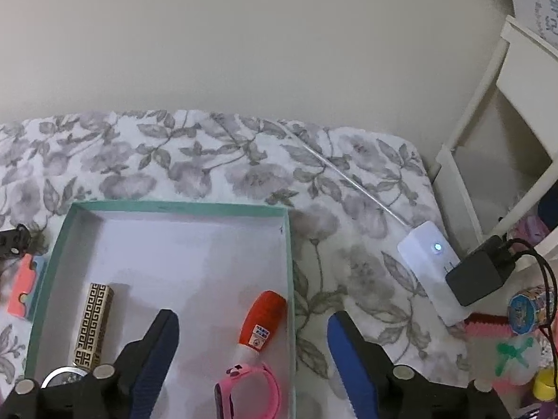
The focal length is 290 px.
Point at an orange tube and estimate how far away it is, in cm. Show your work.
Location: (267, 311)
Endpoints: (238, 357), (278, 294)
Apparent size = √((278 − 238)² + (357 − 294)²) = 75 px
Real size ≈ 6.2 cm
Depth = focal length × real size ÷ apparent size = 290 × 6.2 ÷ 75 = 24.0 cm
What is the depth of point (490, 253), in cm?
19.2
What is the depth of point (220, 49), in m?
0.332
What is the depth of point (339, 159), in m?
0.365
